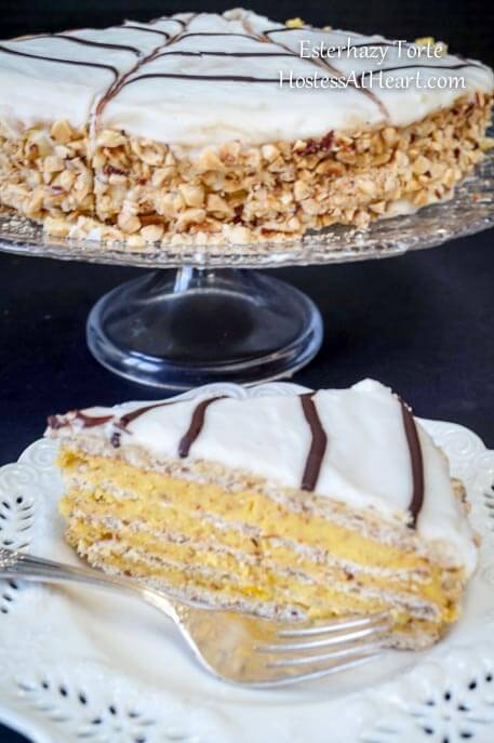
Please tell me the depth of the chocolate stripe on slice at x=414, y=463 as seen from the camera. [inches] Answer: 20.7 in from the camera.
State how much farther from the camera the cake stand base at x=203, y=328 is than the surface at x=310, y=560. [inches] Answer: By about 8.6 in.
Depth to the surface at x=168, y=292, please. [inches] Answer: I'd say 30.6 in.
